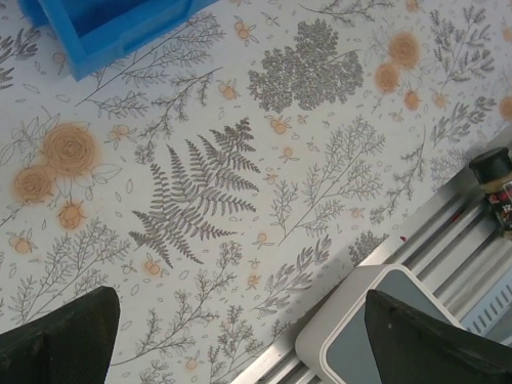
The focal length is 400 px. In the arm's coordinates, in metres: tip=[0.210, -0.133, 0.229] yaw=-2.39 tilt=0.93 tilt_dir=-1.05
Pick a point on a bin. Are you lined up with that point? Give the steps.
Bin: pixel (113, 26)
Spot straight below the gripper: (172, 273)
Error right in the image ≈ -0.052 m
Error up in the image ≈ 0.188 m
Image right, in the arm's axes = (cos(yaw), sin(yaw)) = (cos(-2.39), sin(-2.39)) = (-0.731, -0.683)
Image up, in the arm's axes = (-sin(yaw), cos(yaw)) = (0.683, -0.731)
Move = error right · image right + error up · image up = -0.052 · (-0.731, -0.683) + 0.188 · (0.683, -0.731) = (0.166, -0.102) m
Target = tip + move = (0.210, -0.133) + (0.166, -0.102) = (0.376, -0.235) m
Distance to move = √(0.166² + (-0.102)²) = 0.195 m
Lined up (within 0.02 m)? 0.195 ≥ 0.02, so no
